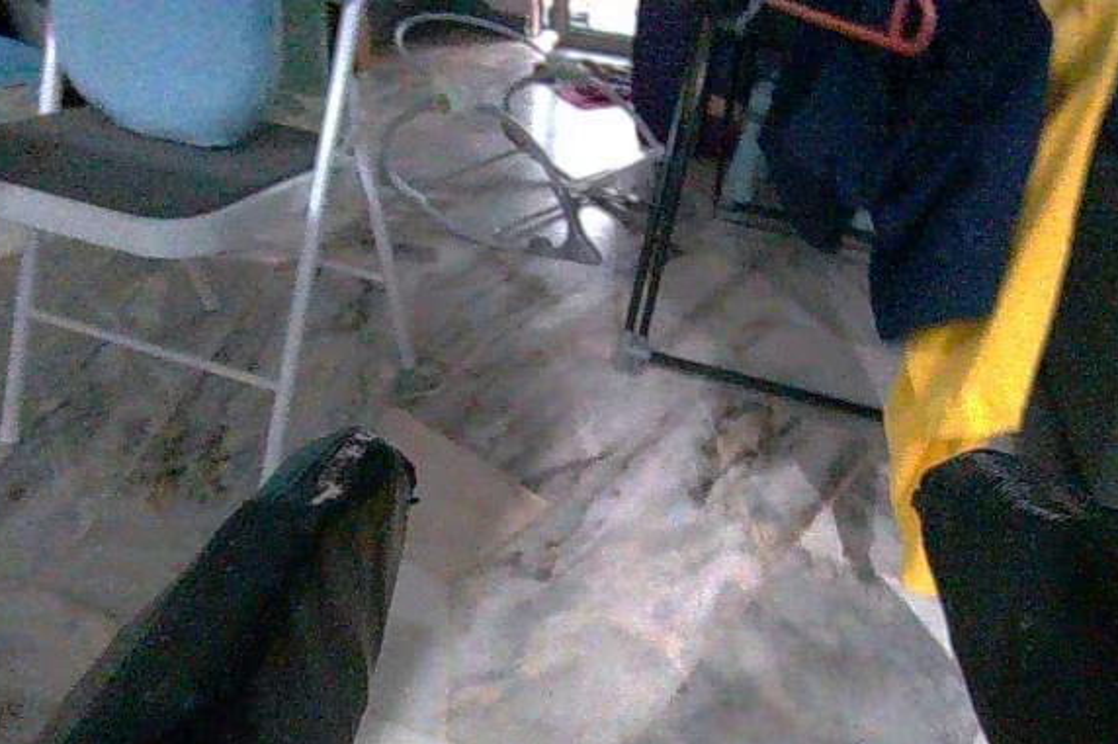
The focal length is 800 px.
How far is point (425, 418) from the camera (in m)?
1.11
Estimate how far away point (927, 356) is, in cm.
68.0
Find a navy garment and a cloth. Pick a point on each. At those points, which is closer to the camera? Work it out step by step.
Navy garment: pixel (921, 141), depth: about 63.7 cm
Cloth: pixel (178, 69), depth: about 83.2 cm
Compare the depths: 63.7 < 83.2
Closer: navy garment
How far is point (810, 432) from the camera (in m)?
1.19
